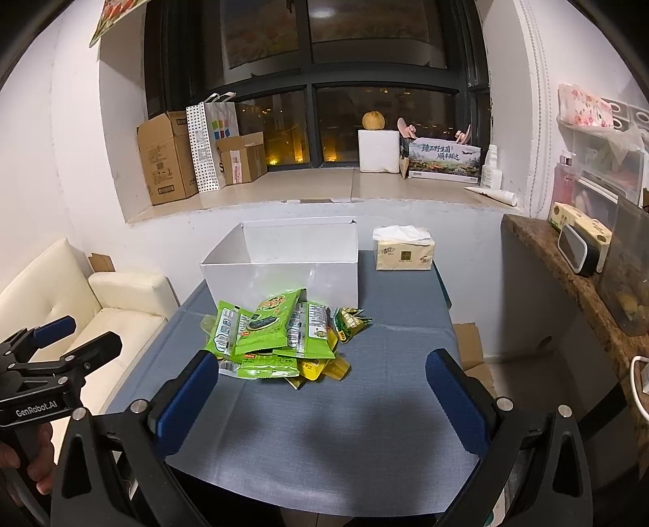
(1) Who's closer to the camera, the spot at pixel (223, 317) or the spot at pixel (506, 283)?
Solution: the spot at pixel (223, 317)
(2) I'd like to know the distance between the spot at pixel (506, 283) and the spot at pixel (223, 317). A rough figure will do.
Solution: about 876 millimetres
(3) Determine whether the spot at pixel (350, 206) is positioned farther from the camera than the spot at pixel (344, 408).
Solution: yes
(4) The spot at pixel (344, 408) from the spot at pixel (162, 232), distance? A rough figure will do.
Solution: about 866 millimetres
